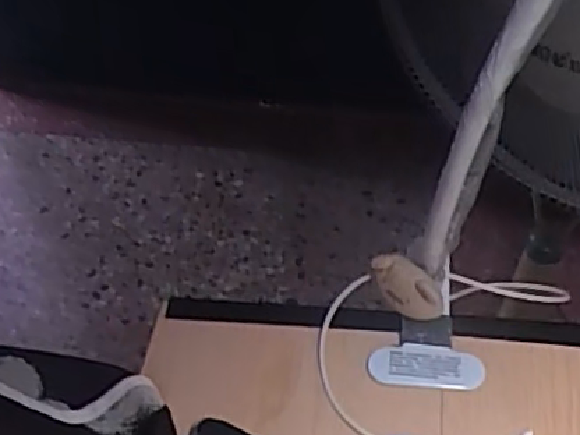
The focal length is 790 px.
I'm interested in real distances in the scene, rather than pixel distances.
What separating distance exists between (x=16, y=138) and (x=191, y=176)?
436 millimetres

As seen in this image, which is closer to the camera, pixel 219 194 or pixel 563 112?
pixel 563 112

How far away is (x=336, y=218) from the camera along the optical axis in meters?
1.607

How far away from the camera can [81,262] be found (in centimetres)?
154.7

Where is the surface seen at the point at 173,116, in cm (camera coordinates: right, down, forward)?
(-24.8, -21.6, 168.6)

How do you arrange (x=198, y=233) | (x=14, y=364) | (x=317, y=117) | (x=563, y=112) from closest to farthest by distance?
(x=14, y=364), (x=563, y=112), (x=198, y=233), (x=317, y=117)

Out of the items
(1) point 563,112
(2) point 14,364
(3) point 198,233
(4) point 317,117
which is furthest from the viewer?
(4) point 317,117

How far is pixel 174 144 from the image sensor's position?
1721 millimetres

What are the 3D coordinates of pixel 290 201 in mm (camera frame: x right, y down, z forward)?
(1, -33, 1616)

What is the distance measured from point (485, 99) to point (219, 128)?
4.557 ft

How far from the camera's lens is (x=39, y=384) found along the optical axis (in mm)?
364

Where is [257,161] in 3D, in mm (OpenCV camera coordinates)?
(-69, -120, 1675)

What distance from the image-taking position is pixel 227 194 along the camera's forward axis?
163.8 centimetres

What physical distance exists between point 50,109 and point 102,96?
0.534 ft

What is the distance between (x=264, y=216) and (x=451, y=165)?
1.194 meters

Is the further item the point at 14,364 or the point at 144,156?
the point at 144,156

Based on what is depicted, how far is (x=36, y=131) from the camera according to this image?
1797 mm

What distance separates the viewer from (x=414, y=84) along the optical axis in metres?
0.770

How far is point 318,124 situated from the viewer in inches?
69.89

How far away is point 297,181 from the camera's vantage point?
1.633 metres

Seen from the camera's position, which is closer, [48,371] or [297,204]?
[48,371]

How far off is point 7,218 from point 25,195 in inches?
2.61

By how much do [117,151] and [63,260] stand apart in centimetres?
28.1
